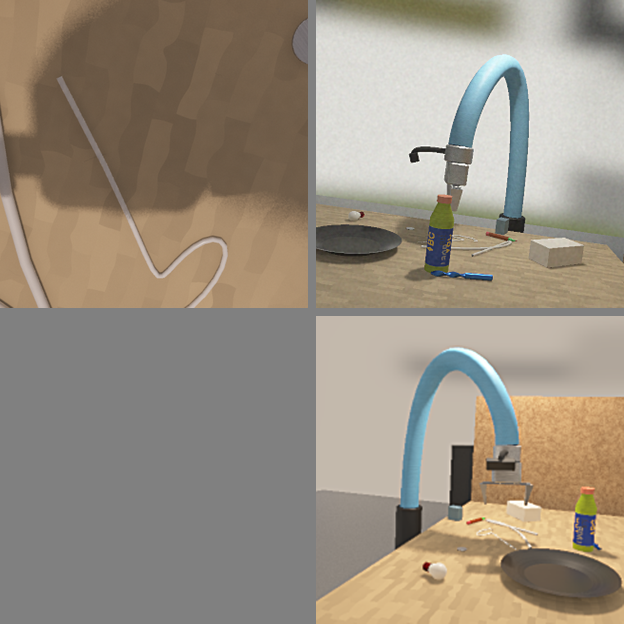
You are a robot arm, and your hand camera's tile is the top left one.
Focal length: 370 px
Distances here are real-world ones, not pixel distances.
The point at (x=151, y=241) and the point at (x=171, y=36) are 119 mm apart.
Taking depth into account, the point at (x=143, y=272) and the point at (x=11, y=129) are 118 mm apart.
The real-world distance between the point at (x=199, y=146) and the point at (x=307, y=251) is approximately 95 mm.
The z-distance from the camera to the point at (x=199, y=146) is 203 mm.
